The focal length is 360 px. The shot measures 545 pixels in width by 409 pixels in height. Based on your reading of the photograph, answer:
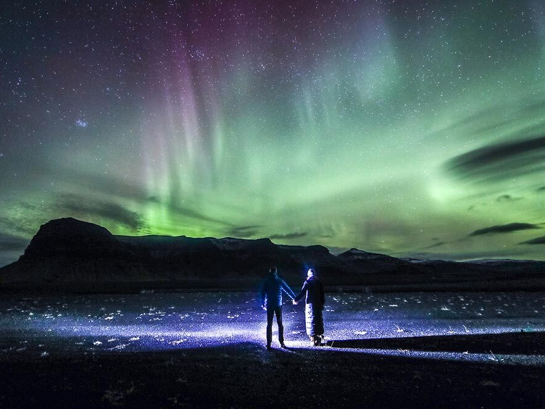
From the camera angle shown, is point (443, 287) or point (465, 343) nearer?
point (465, 343)

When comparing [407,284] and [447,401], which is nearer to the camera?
[447,401]

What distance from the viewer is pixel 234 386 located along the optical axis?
698cm

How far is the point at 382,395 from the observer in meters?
6.35

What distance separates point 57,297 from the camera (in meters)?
44.4

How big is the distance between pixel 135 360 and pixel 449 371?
7.56 m

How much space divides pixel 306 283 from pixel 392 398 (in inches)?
203

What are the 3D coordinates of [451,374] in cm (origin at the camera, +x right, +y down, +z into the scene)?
(380, 362, 768)

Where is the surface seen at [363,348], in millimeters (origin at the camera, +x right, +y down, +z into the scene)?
(2597, 4146, 10339)

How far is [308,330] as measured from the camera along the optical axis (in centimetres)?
1079

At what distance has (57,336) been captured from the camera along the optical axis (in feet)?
45.2

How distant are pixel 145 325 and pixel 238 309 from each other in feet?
27.9

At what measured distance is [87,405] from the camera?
6.05 metres

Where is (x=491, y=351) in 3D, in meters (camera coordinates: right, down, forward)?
(5.91, 3.99, 9.79)

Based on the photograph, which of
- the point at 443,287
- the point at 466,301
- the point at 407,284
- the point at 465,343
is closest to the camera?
the point at 465,343

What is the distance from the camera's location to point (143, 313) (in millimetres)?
22941

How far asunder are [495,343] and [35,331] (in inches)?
681

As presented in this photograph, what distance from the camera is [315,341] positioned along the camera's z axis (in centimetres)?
1072

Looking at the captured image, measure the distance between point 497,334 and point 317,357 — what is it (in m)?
7.53

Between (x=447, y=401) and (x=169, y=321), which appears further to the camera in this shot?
(x=169, y=321)

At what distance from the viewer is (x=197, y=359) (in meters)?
9.41

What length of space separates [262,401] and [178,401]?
1.45m

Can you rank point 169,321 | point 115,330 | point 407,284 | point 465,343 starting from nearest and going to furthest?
point 465,343
point 115,330
point 169,321
point 407,284
